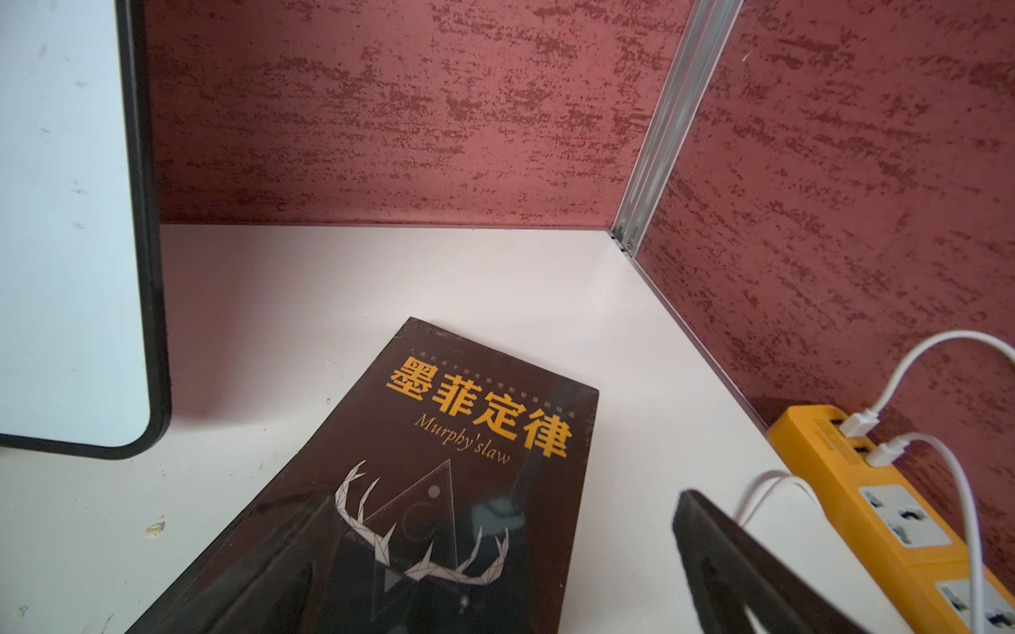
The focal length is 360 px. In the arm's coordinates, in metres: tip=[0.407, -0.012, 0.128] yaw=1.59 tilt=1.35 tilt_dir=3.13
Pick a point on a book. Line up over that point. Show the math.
Book: pixel (467, 395)
Where the gripper would land: (481, 612)
Error right in the picture ≈ -0.014 m
Error up in the picture ≈ 0.106 m
Picture right, in the arm's axes = (cos(yaw), sin(yaw)) = (cos(1.59), sin(1.59)) = (-0.019, 1.000)
Picture up, in the arm's axes = (-sin(yaw), cos(yaw)) = (-1.000, -0.019)
Move = error right · picture right + error up · picture up = -0.014 · (-0.019, 1.000) + 0.106 · (-1.000, -0.019) = (-0.106, -0.016) m
Target = tip + move = (0.407, -0.012) + (-0.106, -0.016) = (0.301, -0.028) m
Distance to move = √((-0.106)² + (-0.016)²) = 0.107 m
Lined up before moving (within 0.02 m)? 0.107 ≥ 0.02, so no
